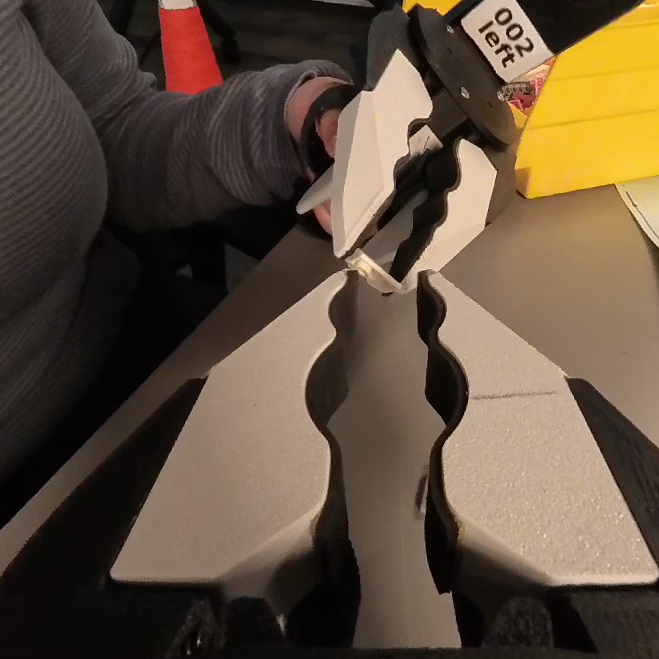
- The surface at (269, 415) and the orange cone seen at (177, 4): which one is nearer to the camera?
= surface at (269, 415)
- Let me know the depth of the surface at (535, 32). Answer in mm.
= 228
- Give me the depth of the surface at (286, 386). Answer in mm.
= 96
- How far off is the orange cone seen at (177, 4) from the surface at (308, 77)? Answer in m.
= 1.750
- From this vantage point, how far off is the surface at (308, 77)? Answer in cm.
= 28.9
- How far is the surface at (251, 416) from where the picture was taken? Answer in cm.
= 9.0
